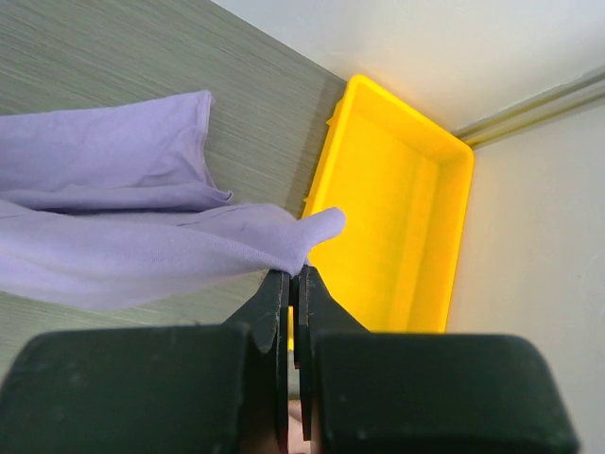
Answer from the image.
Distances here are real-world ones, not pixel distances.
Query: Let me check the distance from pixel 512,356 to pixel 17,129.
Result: around 45.9 cm
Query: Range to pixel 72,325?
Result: around 37.3 cm
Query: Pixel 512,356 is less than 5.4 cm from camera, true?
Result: yes
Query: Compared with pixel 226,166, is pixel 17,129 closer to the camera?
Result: yes
